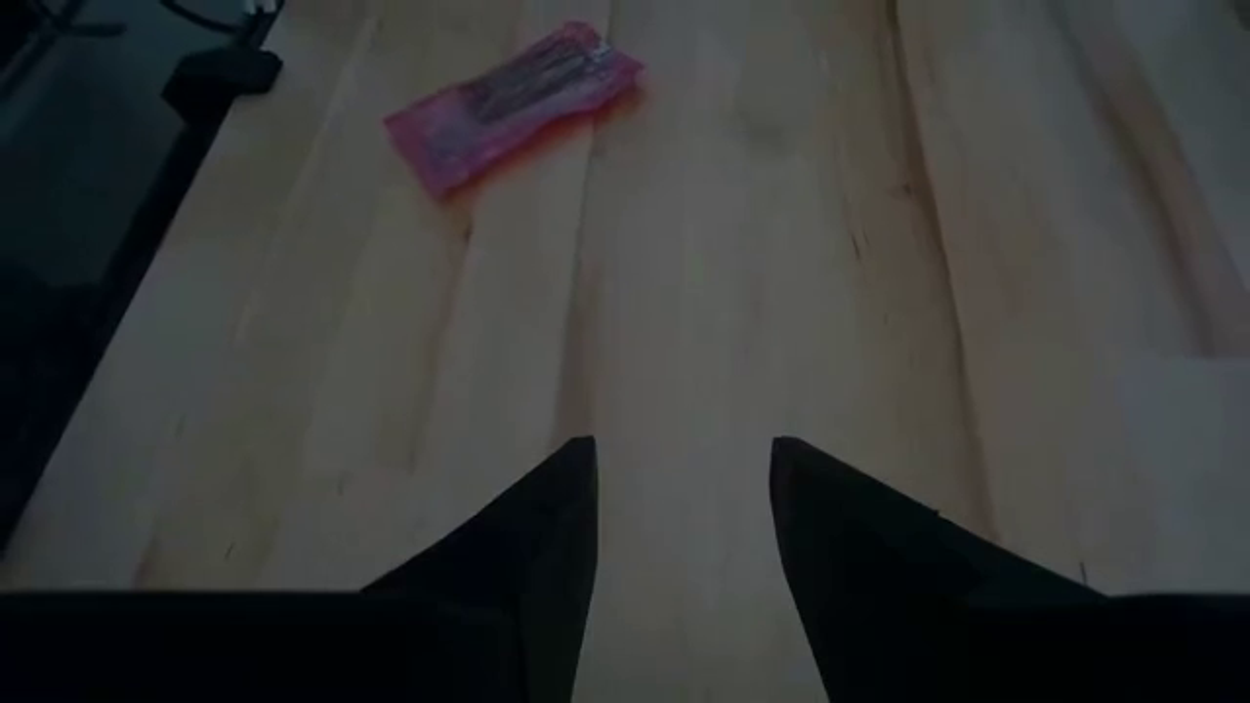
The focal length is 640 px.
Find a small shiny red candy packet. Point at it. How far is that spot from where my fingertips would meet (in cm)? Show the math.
Where the fingertips would meet: at (691, 464), depth ≈ 10.9 cm
Small shiny red candy packet: at (465, 125), depth ≈ 28.8 cm
Forward = object depth - fingertip depth = 28.8 - 10.9 = 17.9 cm
Right of the fingertips ≈ -8.5 cm
Down from the fingertips ≈ -12.4 cm
Total distance = sqrt(forward^2 + right^2 + down^2) = sqrt(17.9^2 + (-8.5)^2 + (-12.4)^2) = 23.4 cm
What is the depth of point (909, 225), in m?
0.238
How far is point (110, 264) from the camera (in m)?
0.283
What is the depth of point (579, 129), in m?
0.283
